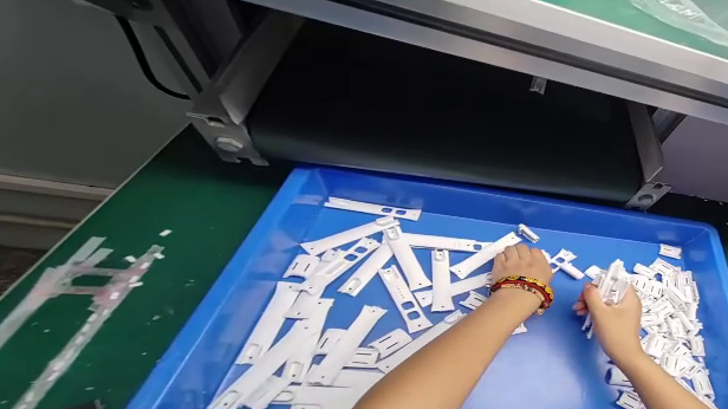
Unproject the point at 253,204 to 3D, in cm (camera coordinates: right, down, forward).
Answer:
(-11.7, 0.4, 60.5)

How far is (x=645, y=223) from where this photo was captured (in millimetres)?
484

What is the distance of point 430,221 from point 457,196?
0.067 metres

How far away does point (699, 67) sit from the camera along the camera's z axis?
0.184 meters

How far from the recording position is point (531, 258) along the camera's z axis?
0.440 metres

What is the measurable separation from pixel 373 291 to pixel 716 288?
0.453 metres

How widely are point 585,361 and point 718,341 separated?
19.6 centimetres

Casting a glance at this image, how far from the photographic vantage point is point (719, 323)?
13.98 inches

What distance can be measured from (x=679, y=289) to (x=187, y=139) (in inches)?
27.12

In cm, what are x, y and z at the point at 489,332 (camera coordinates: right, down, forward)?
(8.9, 14.0, 31.1)

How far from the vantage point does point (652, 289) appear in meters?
0.423

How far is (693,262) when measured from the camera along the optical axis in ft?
1.475

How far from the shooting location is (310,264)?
0.524 m

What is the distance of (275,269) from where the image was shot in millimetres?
523

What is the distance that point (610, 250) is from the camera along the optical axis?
48.5 centimetres

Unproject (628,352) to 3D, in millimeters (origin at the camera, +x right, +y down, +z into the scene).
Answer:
(234, 193, 304)

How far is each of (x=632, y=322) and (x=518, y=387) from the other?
0.526 ft
